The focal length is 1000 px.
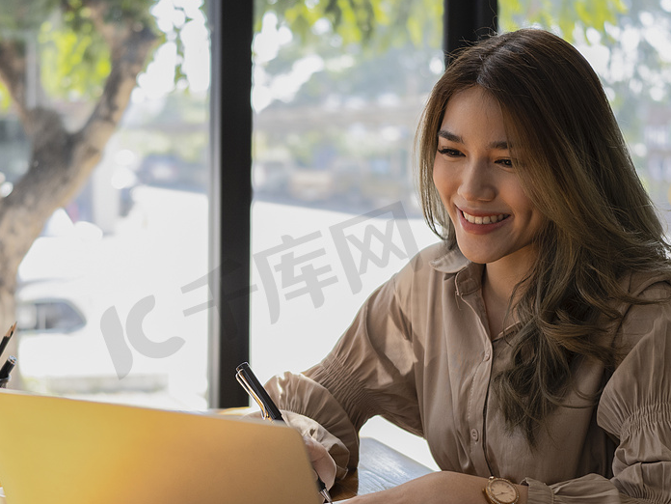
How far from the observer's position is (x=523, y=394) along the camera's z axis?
1403mm

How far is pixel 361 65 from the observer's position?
272cm

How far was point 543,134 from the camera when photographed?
1.42m

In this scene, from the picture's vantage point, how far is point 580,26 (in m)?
2.95

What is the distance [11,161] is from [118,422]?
173cm

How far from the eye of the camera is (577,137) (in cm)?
143

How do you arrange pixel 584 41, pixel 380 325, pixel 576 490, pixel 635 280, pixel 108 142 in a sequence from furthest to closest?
pixel 584 41, pixel 108 142, pixel 380 325, pixel 635 280, pixel 576 490

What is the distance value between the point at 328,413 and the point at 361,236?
1.19 meters

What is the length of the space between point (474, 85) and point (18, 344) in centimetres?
145

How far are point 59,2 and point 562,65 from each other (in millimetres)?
1450

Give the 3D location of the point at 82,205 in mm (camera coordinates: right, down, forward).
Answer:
(-638, -118, 2486)

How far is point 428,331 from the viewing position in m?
1.63

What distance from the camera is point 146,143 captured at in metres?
2.53

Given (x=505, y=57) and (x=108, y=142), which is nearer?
(x=505, y=57)

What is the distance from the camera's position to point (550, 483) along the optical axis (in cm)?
142

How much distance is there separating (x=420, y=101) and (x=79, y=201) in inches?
37.7

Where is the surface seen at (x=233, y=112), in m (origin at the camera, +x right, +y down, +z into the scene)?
(-0.26, -0.35, 2.55)

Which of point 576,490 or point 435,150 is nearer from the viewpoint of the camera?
point 576,490

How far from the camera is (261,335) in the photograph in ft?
8.63

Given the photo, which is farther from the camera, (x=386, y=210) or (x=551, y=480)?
(x=386, y=210)

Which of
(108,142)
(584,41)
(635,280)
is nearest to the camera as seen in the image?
(635,280)

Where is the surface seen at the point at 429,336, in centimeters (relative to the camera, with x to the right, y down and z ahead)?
(15, 14, 163)

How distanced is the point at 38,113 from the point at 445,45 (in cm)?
111
